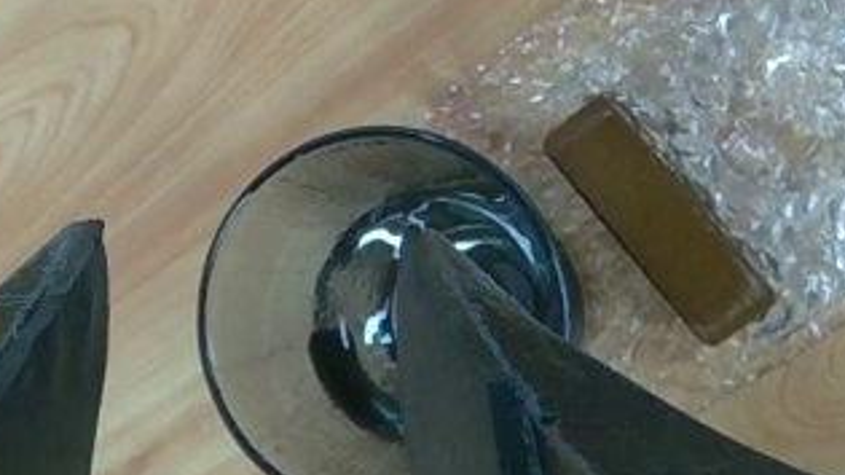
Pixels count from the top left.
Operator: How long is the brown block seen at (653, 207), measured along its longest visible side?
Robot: 2.3 in
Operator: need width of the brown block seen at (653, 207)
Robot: 0.8 in
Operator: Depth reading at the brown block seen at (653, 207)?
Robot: 10.1 in
